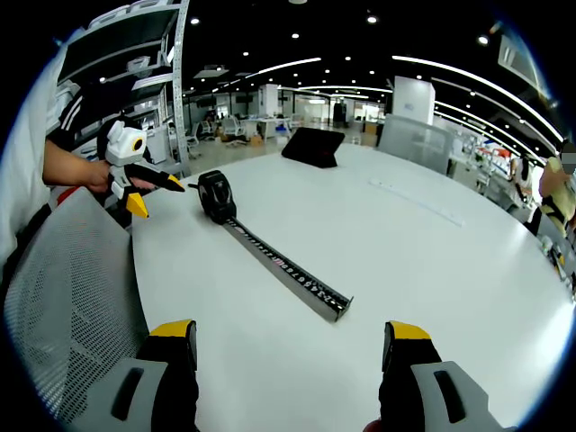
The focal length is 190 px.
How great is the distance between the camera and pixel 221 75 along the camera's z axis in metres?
3.899

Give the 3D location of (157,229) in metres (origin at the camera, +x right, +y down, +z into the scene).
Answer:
(-0.263, 0.001, 0.312)

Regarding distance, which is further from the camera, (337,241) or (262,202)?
(262,202)

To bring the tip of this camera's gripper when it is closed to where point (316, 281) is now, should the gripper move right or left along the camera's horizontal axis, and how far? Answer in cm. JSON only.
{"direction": "right", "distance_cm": 2.5}

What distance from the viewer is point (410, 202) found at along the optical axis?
1.349 ft

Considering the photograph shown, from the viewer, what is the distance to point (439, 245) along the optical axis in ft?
0.905

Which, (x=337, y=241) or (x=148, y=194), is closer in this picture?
(x=337, y=241)

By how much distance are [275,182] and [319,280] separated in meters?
0.322

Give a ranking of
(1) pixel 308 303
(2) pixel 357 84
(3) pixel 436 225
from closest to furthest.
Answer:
(1) pixel 308 303
(3) pixel 436 225
(2) pixel 357 84

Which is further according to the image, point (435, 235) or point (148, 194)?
point (148, 194)

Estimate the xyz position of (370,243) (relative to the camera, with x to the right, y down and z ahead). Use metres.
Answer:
(0.126, 0.022, 0.283)

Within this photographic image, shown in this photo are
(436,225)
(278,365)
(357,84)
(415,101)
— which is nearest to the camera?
(278,365)

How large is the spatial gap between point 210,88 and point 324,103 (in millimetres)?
3565

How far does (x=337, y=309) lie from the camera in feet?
0.571

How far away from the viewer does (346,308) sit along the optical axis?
6.92 inches

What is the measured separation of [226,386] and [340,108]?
6341 millimetres

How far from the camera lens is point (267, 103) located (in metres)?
4.666

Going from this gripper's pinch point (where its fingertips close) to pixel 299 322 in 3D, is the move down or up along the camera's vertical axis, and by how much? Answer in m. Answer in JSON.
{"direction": "down", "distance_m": 0.034}

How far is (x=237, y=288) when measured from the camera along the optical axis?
0.700ft

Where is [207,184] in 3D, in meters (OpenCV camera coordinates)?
(-0.143, -0.077, 0.301)

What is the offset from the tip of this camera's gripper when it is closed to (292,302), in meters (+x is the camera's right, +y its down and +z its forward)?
(-0.002, 0.019, 0.074)

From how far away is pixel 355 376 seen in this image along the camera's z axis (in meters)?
0.128

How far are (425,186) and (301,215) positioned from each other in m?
0.482

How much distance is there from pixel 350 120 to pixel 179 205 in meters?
6.057

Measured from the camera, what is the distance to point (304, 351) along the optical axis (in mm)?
153

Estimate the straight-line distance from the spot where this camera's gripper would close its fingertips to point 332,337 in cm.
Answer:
7.1

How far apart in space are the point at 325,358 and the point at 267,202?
0.306m
